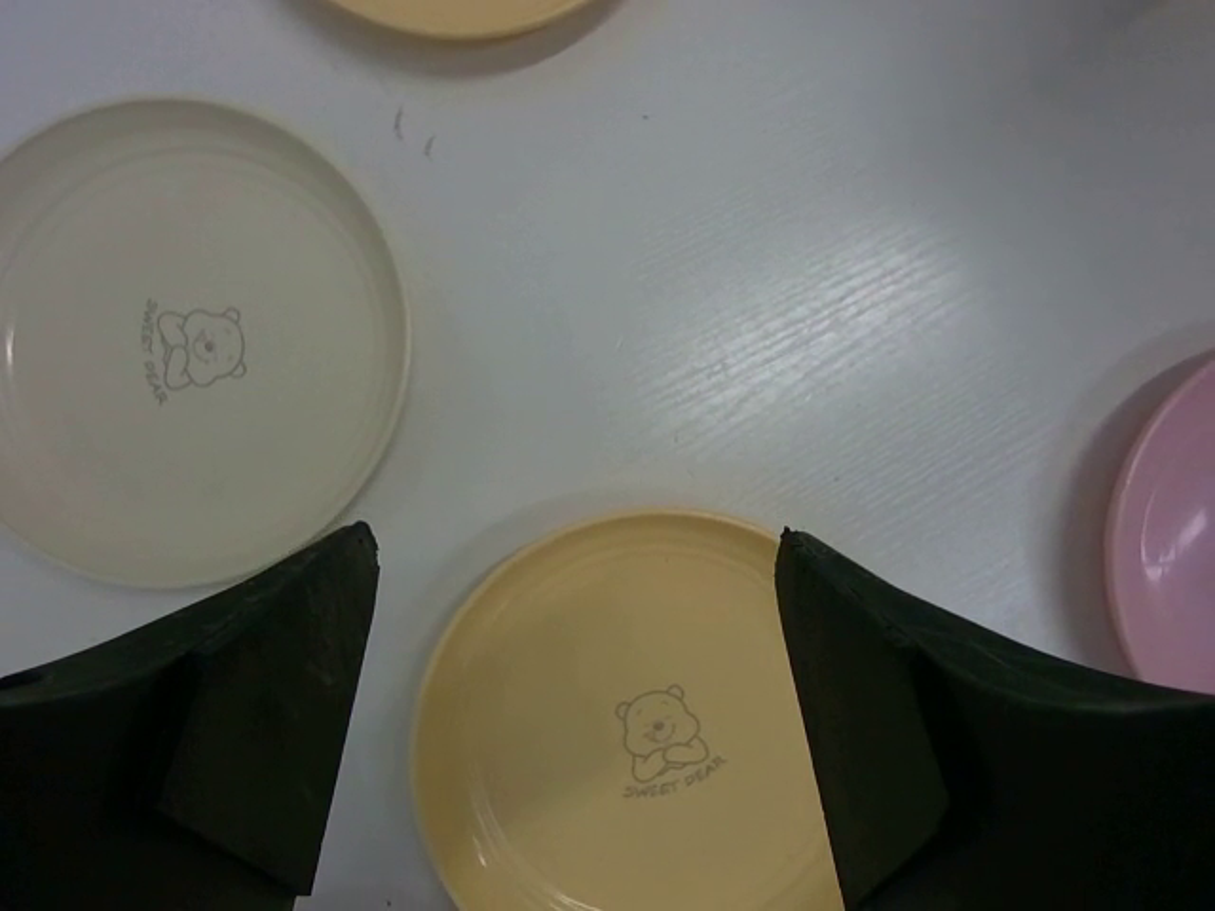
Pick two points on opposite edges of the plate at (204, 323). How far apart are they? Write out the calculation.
Actual span ≈ 19.7 cm
Edge pixels: (204, 103), (204, 581)
Span in pixels = 581 − 103 = 478 px
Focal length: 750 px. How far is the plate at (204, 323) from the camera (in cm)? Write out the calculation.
Distance = focal length × actual span ÷ span in pixels = 750 × 19.7 ÷ 478 = 30.9 cm
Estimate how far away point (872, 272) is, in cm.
32.3
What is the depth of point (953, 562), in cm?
32.0
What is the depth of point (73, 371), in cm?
31.2
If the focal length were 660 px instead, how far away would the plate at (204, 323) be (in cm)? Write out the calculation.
Distance = focal length × actual span ÷ span in pixels = 660 × 19.7 ÷ 478 = 27.2 cm
